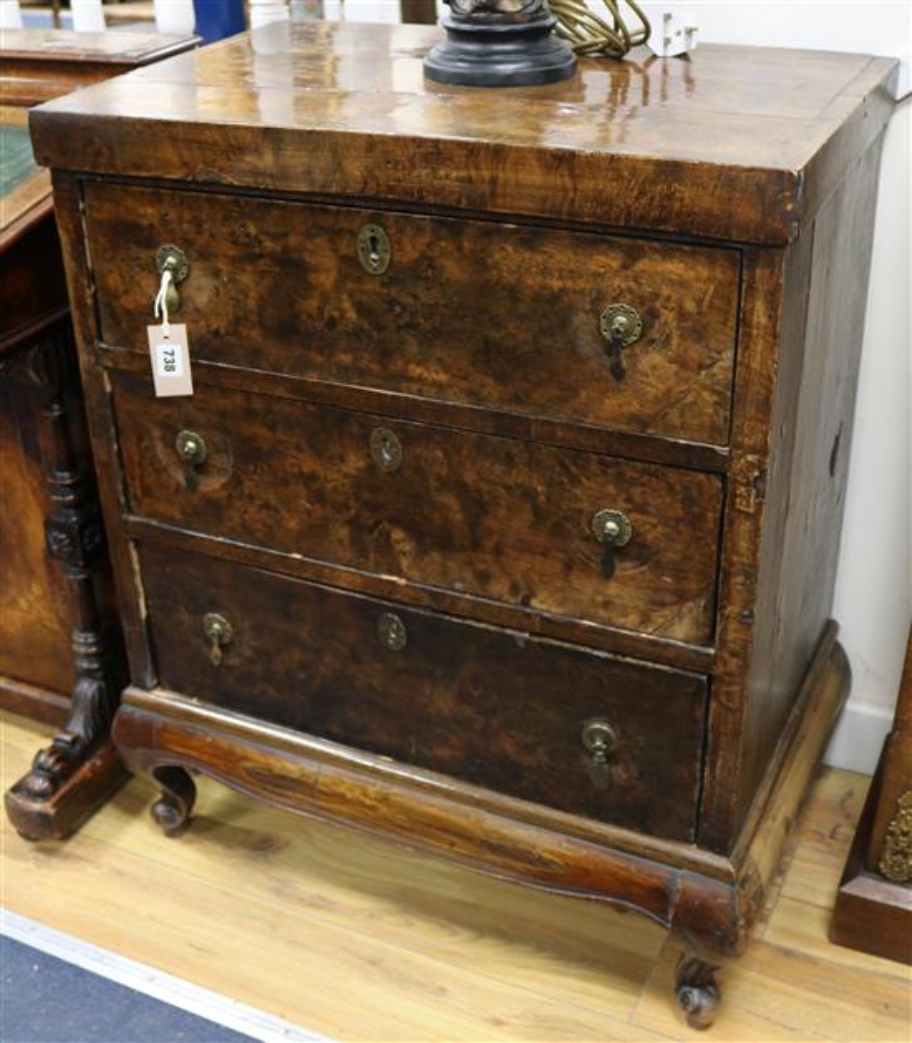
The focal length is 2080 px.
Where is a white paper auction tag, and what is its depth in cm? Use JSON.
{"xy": [169, 358], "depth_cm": 196.1}
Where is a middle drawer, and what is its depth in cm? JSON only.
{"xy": [431, 503], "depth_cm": 191.7}
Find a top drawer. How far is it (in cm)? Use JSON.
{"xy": [430, 307], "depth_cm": 182.4}
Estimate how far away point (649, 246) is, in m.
1.716
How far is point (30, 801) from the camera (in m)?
2.299
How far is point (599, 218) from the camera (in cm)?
171.6
